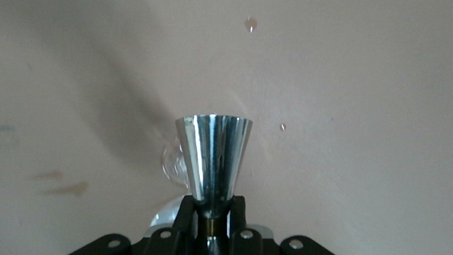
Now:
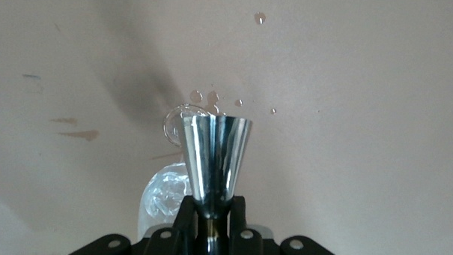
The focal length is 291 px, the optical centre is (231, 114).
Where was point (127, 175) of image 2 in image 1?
[127, 231]
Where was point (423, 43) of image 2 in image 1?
[427, 26]
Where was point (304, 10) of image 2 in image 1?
[296, 10]
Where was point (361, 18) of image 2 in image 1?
[357, 9]
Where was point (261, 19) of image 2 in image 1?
[252, 27]
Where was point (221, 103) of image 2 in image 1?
hidden
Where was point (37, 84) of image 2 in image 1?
[12, 136]
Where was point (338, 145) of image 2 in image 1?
[361, 155]
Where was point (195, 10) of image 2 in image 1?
[180, 26]
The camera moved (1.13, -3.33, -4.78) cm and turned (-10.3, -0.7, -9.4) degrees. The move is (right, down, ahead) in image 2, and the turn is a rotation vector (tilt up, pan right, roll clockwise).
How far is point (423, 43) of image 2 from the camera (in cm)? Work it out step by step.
In image 1: (427, 26)
Lens distortion: small
With the camera's turn undone = (427, 26) rotated by (10.3, 0.7, 9.4) degrees = (462, 1)
Parallax in y = 1 − 43 = -42 px
Pixels from centre = 1 − 114 = -113 px
Depth = (focal length × move down − pixels from centre × move ahead) ÷ parallax = (291 × (-3.33) − (-113) × (-4.78)) ÷ (-42) = (-969.03 − 540.14) ÷ (-42) = -1509.17 ÷ (-42) = 35.9 cm
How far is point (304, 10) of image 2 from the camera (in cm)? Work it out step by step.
In image 1: (296, 10)
Lens distortion: small
With the camera's turn undone = (296, 10) rotated by (10.3, 0.7, 9.4) degrees = (327, -40)
Parallax in y = -40 − 10 = -50 px
Pixels from centre = -40 − 114 = -154 px
Depth = (focal length × move down − pixels from centre × move ahead) ÷ parallax = (291 × (-3.33) − (-154) × (-4.78)) ÷ (-50) = (-969.03 − 736.12) ÷ (-50) = -1705.15 ÷ (-50) = 34.1 cm
